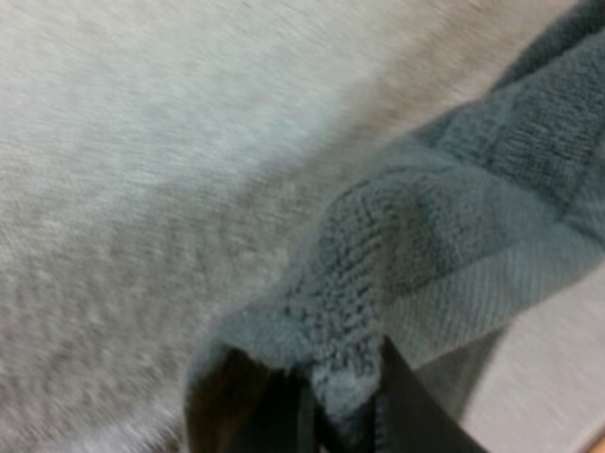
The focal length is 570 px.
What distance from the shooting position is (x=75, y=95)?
11.16 inches

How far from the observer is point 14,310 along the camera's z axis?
26.5 cm

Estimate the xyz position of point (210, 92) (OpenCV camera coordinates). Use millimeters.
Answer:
(-55, -76, 304)

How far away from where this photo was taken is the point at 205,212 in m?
0.296

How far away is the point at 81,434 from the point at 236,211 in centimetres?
12.8

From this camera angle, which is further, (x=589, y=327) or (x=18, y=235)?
(x=589, y=327)

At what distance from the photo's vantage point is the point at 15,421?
259 mm

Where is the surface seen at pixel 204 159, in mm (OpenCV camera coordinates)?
(-58, -40, 299)

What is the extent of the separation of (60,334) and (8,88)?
119 mm

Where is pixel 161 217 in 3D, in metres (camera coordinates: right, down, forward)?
(-0.077, -0.010, 0.289)

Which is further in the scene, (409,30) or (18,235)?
(409,30)

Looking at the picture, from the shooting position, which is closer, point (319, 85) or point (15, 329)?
point (15, 329)

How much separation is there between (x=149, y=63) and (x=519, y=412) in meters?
0.281

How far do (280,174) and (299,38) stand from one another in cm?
7.9

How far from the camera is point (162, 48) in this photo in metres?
0.299

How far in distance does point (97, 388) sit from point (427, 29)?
10.62 inches

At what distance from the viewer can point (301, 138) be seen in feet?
1.036

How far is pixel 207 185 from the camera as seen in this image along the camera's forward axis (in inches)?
11.72

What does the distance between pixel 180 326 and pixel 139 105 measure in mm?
113

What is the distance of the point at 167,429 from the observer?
10.93 inches

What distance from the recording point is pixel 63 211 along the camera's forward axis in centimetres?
27.6
